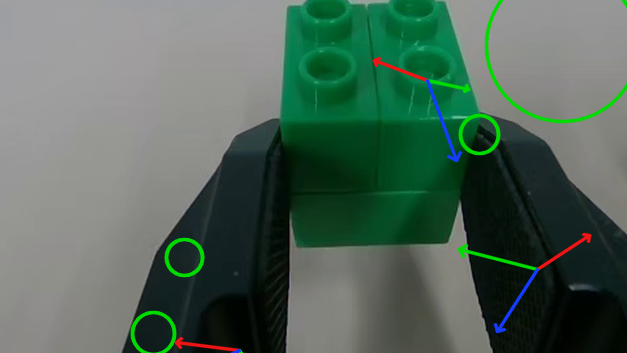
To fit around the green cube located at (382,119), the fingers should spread 1.2 inches.
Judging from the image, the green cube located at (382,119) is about 1.9 inches long.
